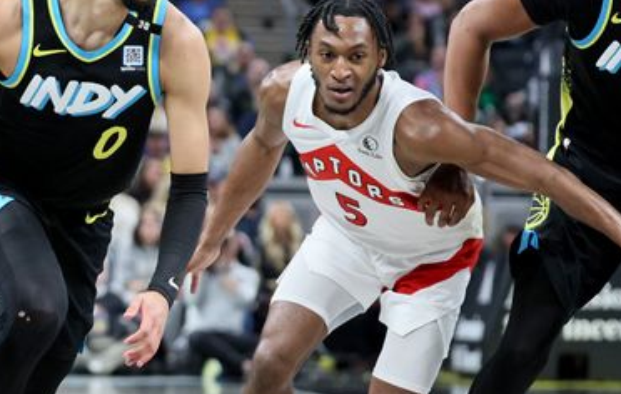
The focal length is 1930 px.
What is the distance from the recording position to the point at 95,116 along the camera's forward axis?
17.6 ft

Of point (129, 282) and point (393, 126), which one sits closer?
point (393, 126)

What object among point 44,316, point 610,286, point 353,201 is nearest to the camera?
point 44,316

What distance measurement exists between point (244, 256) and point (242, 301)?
0.61m

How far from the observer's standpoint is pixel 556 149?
6.13 meters

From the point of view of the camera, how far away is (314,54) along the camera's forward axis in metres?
5.68

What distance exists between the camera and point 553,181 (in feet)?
18.2

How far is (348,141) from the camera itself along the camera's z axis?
5.79m

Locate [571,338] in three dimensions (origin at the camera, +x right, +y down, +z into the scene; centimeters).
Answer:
(189, 102, 1407)

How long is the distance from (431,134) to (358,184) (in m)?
0.35

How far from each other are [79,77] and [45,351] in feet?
2.52

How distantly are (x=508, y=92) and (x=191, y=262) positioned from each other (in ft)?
46.7

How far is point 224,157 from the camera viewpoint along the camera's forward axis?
16.7 meters

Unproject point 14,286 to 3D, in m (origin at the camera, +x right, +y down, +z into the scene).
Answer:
(-0.78, 0.24, 5.05)

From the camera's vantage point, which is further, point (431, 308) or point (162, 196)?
point (162, 196)

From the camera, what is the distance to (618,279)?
528 inches

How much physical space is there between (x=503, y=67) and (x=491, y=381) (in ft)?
49.4

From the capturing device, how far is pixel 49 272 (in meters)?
5.13

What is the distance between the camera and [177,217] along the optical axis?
215 inches

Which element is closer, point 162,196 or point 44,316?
point 44,316

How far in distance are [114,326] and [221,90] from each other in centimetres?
369

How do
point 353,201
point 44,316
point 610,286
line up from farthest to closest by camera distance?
point 610,286, point 353,201, point 44,316

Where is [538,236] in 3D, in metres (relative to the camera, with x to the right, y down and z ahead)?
(0.69, 0.12, 5.92)
